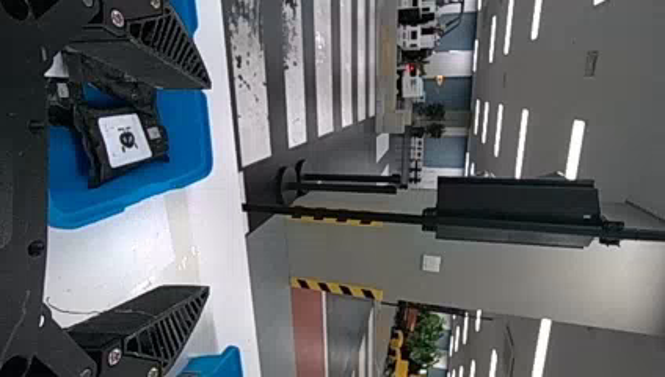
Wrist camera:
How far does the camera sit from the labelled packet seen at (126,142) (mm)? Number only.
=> 400
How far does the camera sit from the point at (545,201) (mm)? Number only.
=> 1587
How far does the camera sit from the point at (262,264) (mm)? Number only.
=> 2462
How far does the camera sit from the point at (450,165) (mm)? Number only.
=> 11380
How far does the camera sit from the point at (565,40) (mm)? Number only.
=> 4249
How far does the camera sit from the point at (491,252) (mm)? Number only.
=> 2387
